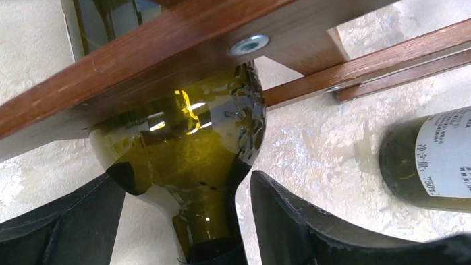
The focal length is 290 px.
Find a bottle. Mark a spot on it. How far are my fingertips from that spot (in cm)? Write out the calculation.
Where the fingertips would meet: at (187, 175), depth ~ 14.8 cm
Bottle: at (431, 152), depth ~ 19.5 cm
Ahead = object depth - fingertip depth = 19.5 - 14.8 = 4.7 cm
Right of the fingertips ~ 16.3 cm
Down from the fingertips ~ -0.7 cm
Total distance = sqrt(ahead**2 + right**2 + down**2) = sqrt(4.7**2 + 16.3**2 + (-0.7)**2) = 17.0 cm
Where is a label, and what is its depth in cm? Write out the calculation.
Pixel: (449, 144)
Opposite edges: (449, 111), (449, 196)
Span in the image = 196 - 111 = 85 px
Actual span ~ 5.7 cm
Depth = focal length * actual span / span in the image = 290 * 5.7 / 85 = 19.4 cm
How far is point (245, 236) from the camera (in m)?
0.205
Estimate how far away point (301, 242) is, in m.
0.074
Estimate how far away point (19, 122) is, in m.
0.073
